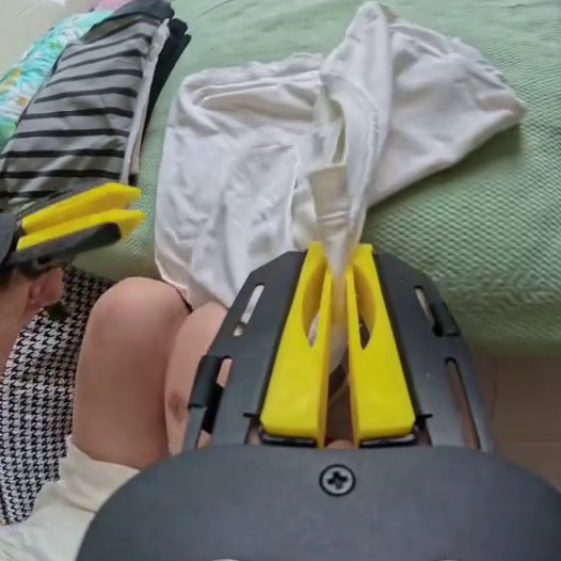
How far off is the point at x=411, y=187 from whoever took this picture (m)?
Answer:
0.262 meters
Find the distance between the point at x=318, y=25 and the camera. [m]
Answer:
0.373 meters
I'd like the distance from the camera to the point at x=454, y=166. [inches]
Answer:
9.7 inches
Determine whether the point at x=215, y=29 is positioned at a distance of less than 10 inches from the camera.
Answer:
Nope
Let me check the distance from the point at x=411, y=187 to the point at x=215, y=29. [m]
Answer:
0.531 meters
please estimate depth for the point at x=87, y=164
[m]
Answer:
0.396 meters
